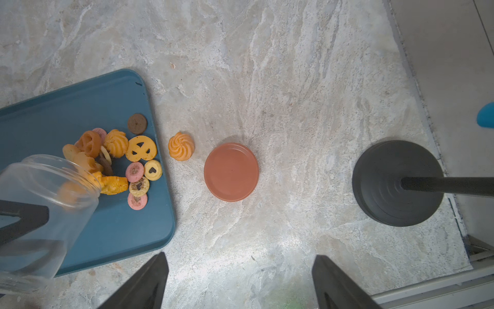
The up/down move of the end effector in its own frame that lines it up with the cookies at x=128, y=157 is 0.024 metres down.
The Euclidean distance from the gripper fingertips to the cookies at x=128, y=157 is 0.251 metres.
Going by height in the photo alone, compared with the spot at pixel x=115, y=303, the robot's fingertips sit higher.
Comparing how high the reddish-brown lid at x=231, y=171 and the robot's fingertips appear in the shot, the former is higher.
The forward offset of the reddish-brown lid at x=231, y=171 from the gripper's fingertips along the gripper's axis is 0.161 metres.
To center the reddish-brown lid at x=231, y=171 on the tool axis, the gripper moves 0.013 metres to the left and 0.036 metres down.
